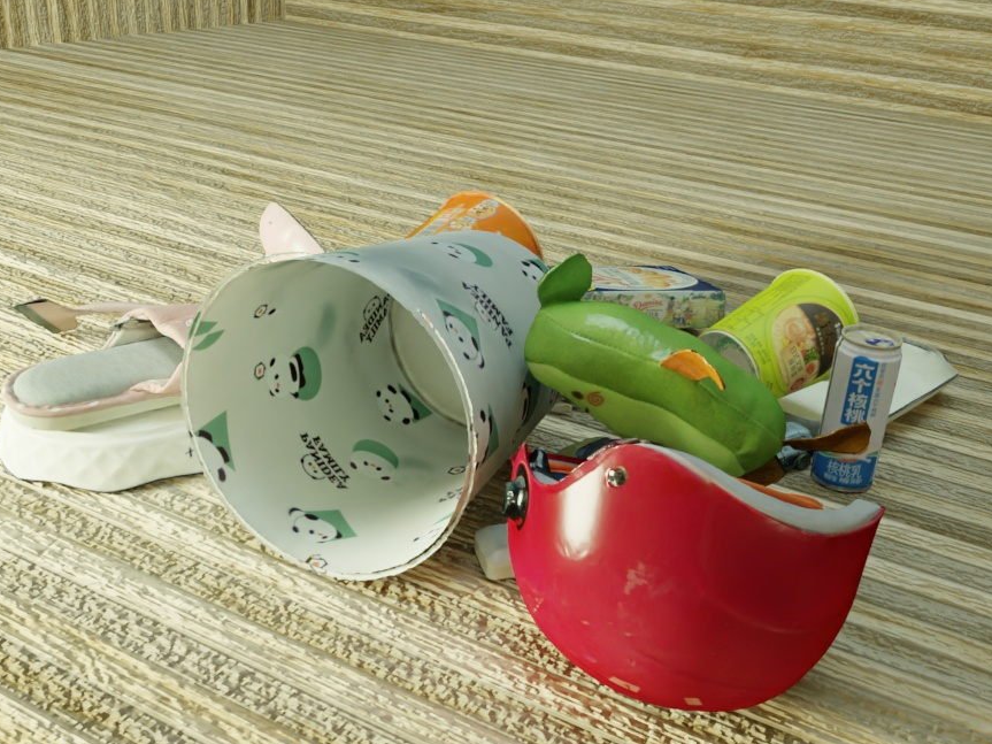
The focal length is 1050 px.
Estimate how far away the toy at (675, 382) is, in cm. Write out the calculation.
Edge pixels: (553, 269), (858, 452)
Actual size ≈ 25.2 cm
Apparent size = √((858 - 553)² + (452 - 269)²) = 356 px
Depth = focal length × actual size / apparent size = 1050 × 25.2 / 356 = 74.3 cm
